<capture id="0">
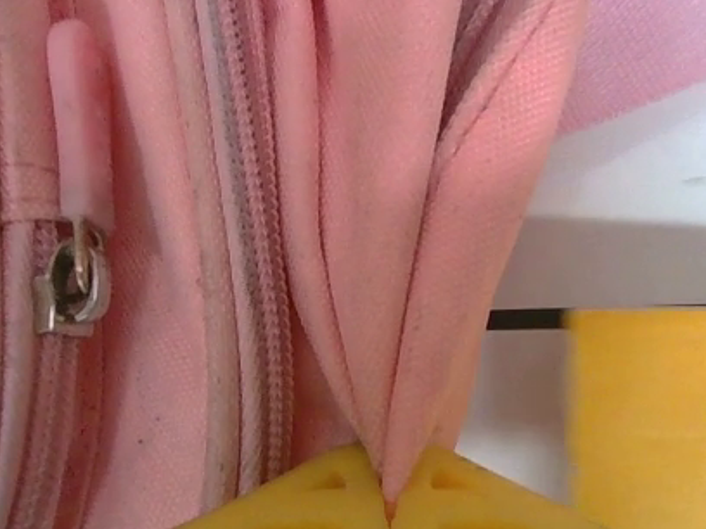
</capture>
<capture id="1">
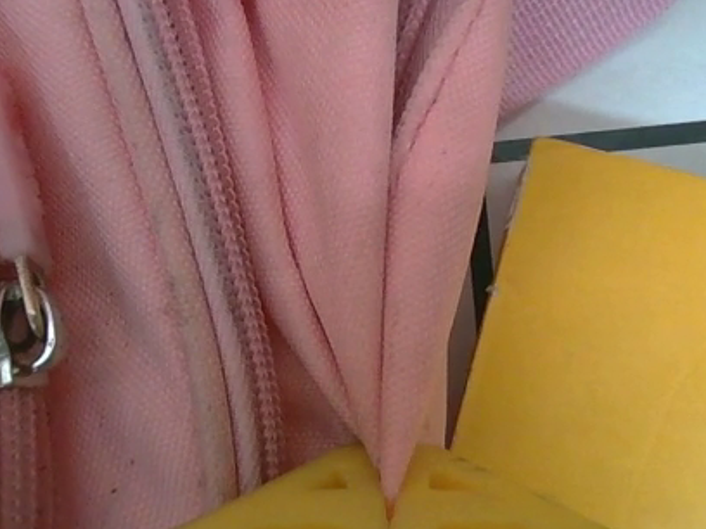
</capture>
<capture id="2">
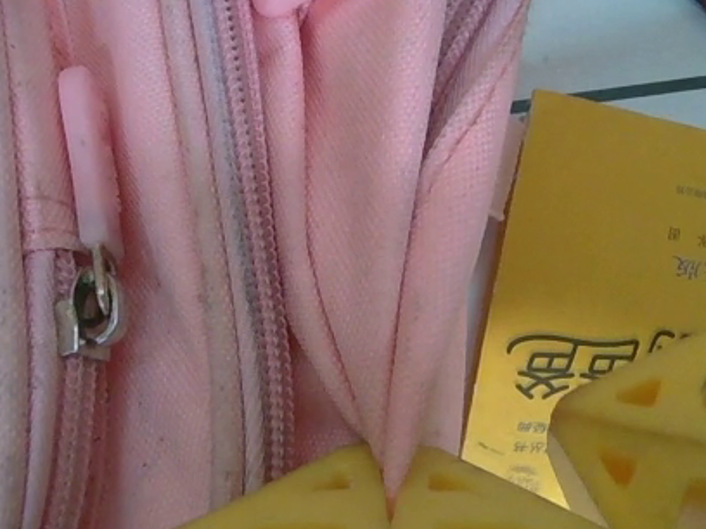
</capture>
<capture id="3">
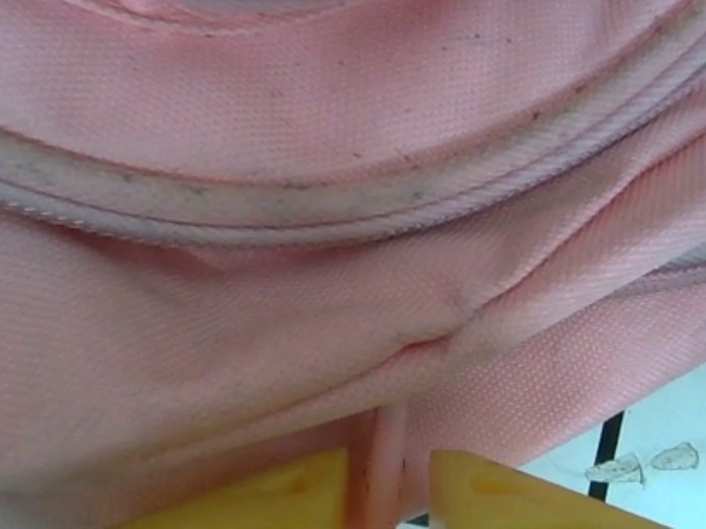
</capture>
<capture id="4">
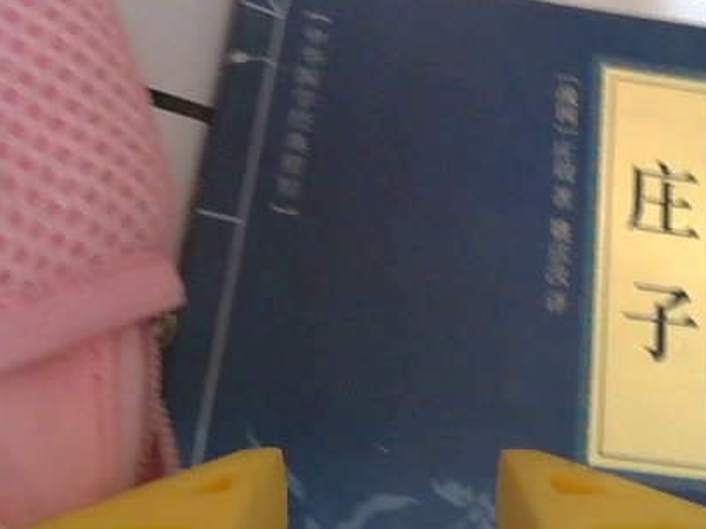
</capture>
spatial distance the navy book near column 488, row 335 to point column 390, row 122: 0.051 m
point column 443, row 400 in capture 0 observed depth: 0.089 m
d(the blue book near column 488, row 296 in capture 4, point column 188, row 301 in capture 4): 0.061 m
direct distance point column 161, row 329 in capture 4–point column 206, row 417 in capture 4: 0.019 m
